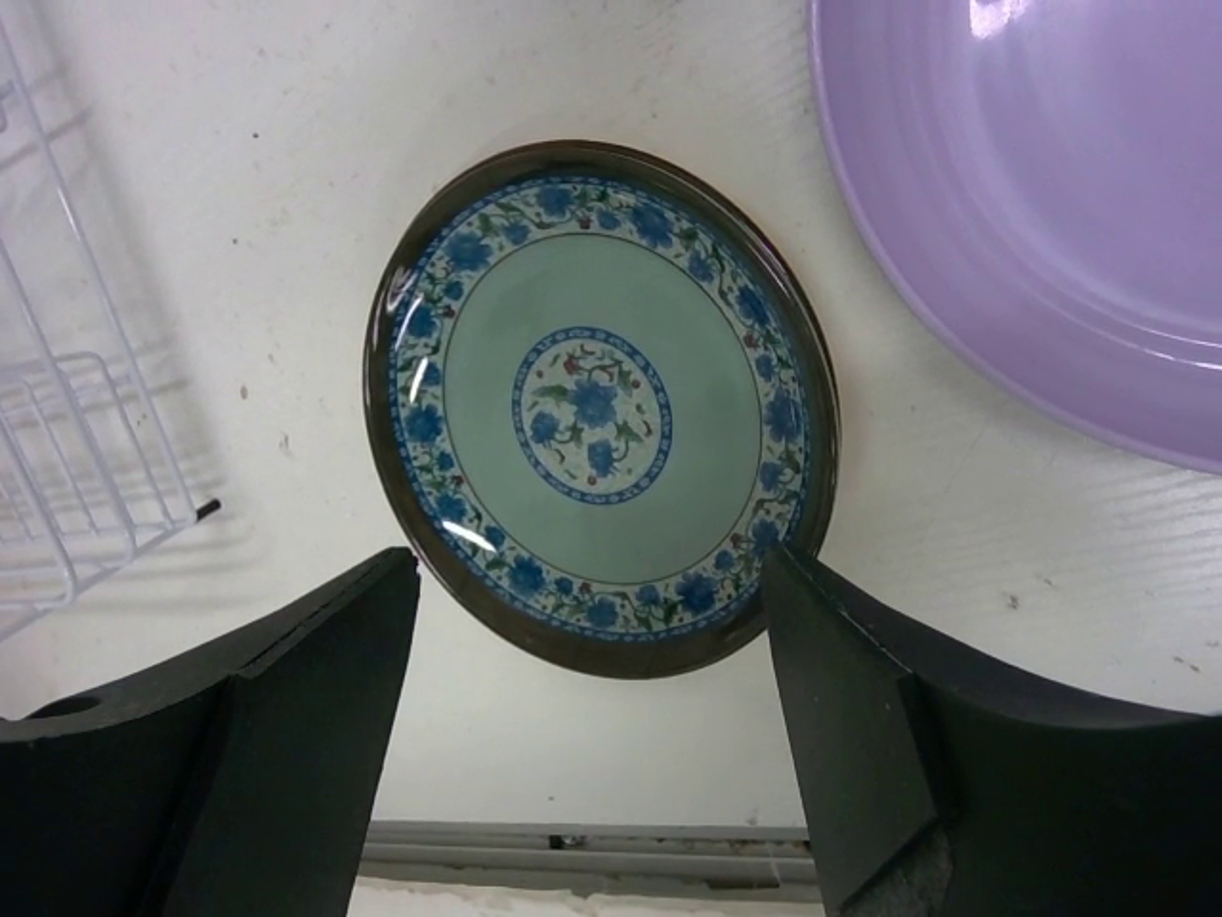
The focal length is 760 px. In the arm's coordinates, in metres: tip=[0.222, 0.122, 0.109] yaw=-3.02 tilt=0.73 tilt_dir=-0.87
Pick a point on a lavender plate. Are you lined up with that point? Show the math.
Lavender plate: pixel (1024, 148)
Going straight down, the gripper lands at: (706, 469)
Error right in the picture ≈ 0.069 m
Error up in the picture ≈ 0.081 m
Picture right, in the arm's axes = (cos(yaw), sin(yaw)) = (cos(-3.02), sin(-3.02)) = (-0.993, -0.121)
Picture up, in the arm's axes = (-sin(yaw), cos(yaw)) = (0.121, -0.993)
Move = error right × picture right + error up × picture up = 0.069 × (-0.993, -0.121) + 0.081 × (0.121, -0.993) = (-0.059, -0.089) m
Target = tip + move = (0.222, 0.122) + (-0.059, -0.089) = (0.163, 0.033) m
Distance to move = √((-0.059)² + (-0.089)²) = 0.107 m
Lined up (within 0.02 m)? 0.107 ≥ 0.02, so no
